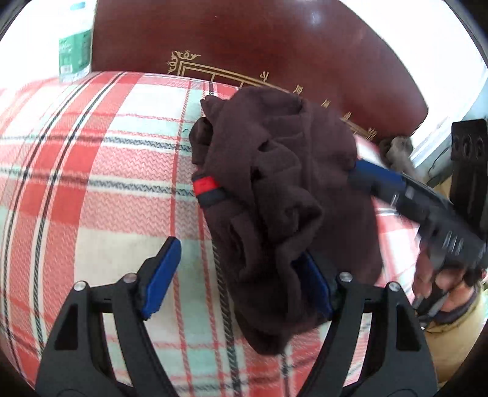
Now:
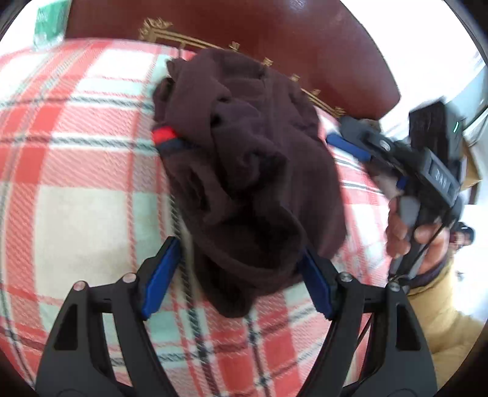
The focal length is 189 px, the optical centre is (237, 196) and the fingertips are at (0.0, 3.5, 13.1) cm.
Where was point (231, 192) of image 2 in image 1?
[270, 242]
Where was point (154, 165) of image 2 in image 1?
[195, 211]
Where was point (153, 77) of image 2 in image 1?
[187, 114]
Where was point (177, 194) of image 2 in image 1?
[218, 246]
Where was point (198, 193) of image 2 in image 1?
[238, 246]
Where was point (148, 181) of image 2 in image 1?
[191, 227]
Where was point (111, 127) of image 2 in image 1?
[149, 170]
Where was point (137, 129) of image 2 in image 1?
[176, 173]
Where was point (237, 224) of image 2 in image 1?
[272, 273]
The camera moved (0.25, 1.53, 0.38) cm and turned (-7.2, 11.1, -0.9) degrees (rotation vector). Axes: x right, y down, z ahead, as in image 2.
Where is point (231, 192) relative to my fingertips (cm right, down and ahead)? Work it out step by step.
In image 1: (270, 242)
Lens distortion: small
With the camera's turn undone = (270, 242) rotated by (7.2, -11.1, 0.9) degrees = (232, 217)
Shift in y = 217 - 192 = 25 px
Pixels from centre = 217 - 196 = 21 px
Depth = (focal length · move down - pixels from centre · move ahead) / shift = (189 · 1.53 - 21 · 0.38) / 25 = (289.17 - 7.98) / 25 = 281.19 / 25 = 11.2 cm
Right of the camera = (x - centre x) · depth / focal length = (231 - 237) · 11.2 / 189 = -0.4 cm
Down from the camera = (y - centre y) · depth / focal length = (192 - 196) · 11.2 / 189 = -0.2 cm
Offset = (right, down, depth) - fingertips = (-0.4, -0.2, 11.2) - (0.0, 3.5, 13.1) = (-0.4, -3.7, -1.9) cm
If I closed now, would that point be between the fingertips? no
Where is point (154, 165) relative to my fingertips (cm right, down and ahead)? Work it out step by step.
In image 1: (195, 211)
Lens distortion: too large to triangulate
Depth by eye ≈ 12.4 cm
Right of the camera ≈ -5.9 cm
Down from the camera ≈ -2.2 cm
Offset = (right, down, depth) - fingertips = (-5.9, -2.2, 12.4) - (0.0, 3.5, 13.1) = (-5.9, -5.7, -0.7) cm
If I closed now, would that point be between the fingertips? no
